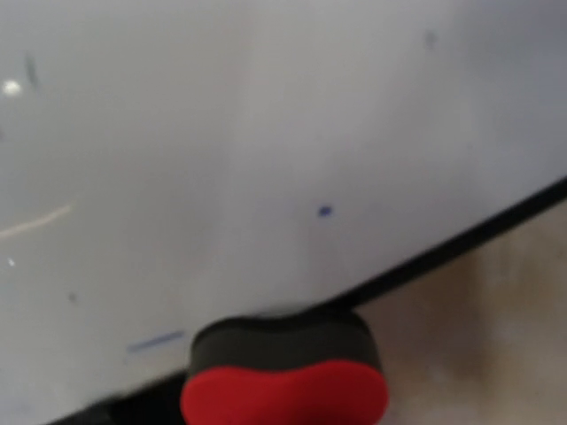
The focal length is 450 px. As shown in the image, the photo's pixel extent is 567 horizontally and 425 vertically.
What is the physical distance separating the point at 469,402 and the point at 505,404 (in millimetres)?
11

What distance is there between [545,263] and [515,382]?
37 mm

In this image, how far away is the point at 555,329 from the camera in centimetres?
11.9

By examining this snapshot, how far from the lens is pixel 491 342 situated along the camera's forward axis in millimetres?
122

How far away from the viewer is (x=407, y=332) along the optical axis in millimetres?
126

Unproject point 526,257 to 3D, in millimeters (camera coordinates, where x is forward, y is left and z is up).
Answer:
(119, -71, -13)

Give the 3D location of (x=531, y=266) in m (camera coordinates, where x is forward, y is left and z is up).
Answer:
(0.119, -0.072, -0.016)

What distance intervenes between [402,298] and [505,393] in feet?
0.15

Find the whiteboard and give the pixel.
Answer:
[265, 106]

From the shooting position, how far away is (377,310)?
12.7 cm

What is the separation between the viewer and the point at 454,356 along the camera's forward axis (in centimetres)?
12.4

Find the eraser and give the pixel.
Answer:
(283, 376)

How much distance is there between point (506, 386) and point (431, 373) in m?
0.02

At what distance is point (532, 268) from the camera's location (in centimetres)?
11.9

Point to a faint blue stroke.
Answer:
(156, 341)

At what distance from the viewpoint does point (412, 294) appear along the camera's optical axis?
0.411 ft

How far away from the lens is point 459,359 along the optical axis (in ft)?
0.41
